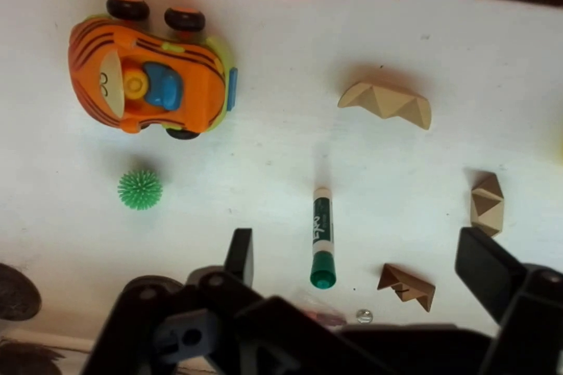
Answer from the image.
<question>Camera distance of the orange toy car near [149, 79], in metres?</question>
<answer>Around 0.276 m.</answer>
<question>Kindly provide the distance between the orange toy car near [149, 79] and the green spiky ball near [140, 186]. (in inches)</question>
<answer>~4.0 in</answer>
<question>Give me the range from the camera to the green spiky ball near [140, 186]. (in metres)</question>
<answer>Around 0.337 m.</answer>
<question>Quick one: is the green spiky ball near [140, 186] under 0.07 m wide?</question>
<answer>Yes.</answer>
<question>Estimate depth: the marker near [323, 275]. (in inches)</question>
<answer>The camera is 10.1 in from the marker near [323, 275].</answer>
